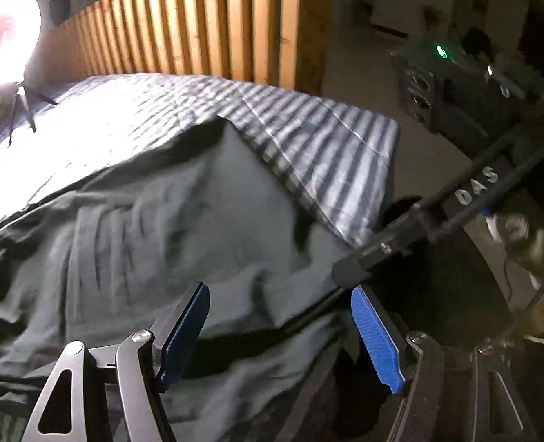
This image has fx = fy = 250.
Find the depth of the dark pants @ x=137, y=251. (Unit: cm) Just the number.
19.1
Let me check the distance from the striped bed @ x=320, y=144 to the spot at x=131, y=395. (Unit: cm) Just the number.
29.5
Depth reading at the slatted wooden rail @ x=198, y=21? (Unit: cm) Just the number.
36.7
